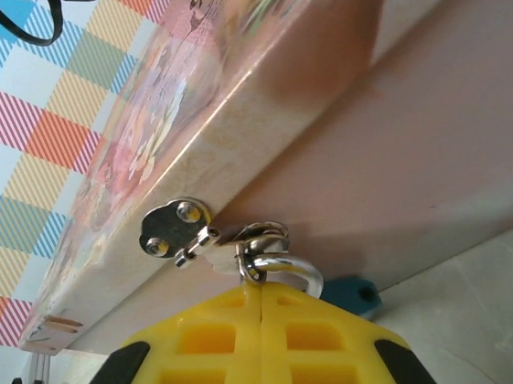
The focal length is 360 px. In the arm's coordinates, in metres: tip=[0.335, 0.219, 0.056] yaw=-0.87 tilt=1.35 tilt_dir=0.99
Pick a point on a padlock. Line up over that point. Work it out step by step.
Padlock: pixel (348, 293)
Where the gripper would land: (260, 301)
Error right in the picture ≈ 0.006 m
Error up in the picture ≈ 0.008 m
Picture right, in the arm's axes = (cos(yaw), sin(yaw)) = (cos(-0.87), sin(-0.87)) = (0.645, -0.764)
Picture up, in the arm's axes = (-sin(yaw), cos(yaw)) = (0.764, 0.645)
Move = error right × picture right + error up × picture up = 0.006 × (0.645, -0.764) + 0.008 × (0.764, 0.645) = (0.010, 0.001) m
New position = tip + move = (0.335, 0.219) + (0.010, 0.001) = (0.345, 0.220) m
Length of the move = √(0.010² + 0.001²) = 0.010 m
Already lined up (within 0.02 m)? 0.010 < 0.02, so yes
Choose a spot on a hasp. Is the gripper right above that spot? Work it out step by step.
Hasp: pixel (176, 225)
Where the gripper would land: (260, 301)
Error right in the picture ≈ 0.011 m (as if seen from straight overhead; perspective puts the point's pixel left of the landing spot)
Error up in the picture ≈ 0.005 m
Picture right, in the arm's axes = (cos(yaw), sin(yaw)) = (cos(-0.87), sin(-0.87)) = (0.645, -0.764)
Picture up, in the arm's axes = (-sin(yaw), cos(yaw)) = (0.764, 0.645)
Move = error right × picture right + error up × picture up = 0.011 × (0.645, -0.764) + 0.005 × (0.764, 0.645) = (0.011, -0.005) m
New position = tip + move = (0.335, 0.219) + (0.011, -0.005) = (0.346, 0.214) m
Length of the move = √(0.011² + (-0.005)²) = 0.012 m
Lined up (within 0.02 m)? 0.012 < 0.02, so yes
